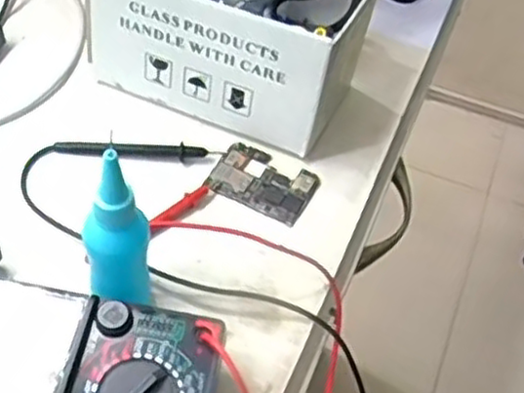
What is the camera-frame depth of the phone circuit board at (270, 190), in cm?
49.4
